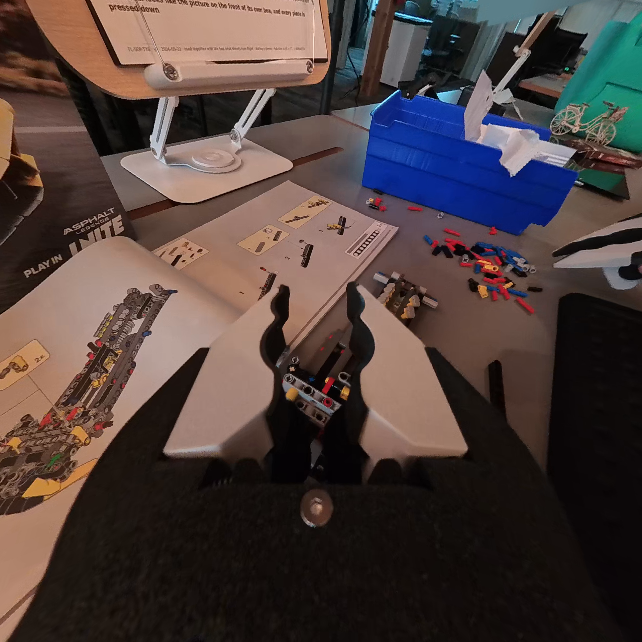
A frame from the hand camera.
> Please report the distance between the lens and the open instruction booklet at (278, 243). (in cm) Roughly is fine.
33 centimeters
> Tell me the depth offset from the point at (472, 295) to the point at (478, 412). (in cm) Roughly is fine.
-25 centimeters
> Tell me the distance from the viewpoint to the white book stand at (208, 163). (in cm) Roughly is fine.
41 centimeters
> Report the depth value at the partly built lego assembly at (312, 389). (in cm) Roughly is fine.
19 centimeters
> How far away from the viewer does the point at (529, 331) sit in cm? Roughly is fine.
29 centimeters
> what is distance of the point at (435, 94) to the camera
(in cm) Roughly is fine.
67 centimeters
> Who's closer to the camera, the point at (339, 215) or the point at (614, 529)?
the point at (614, 529)
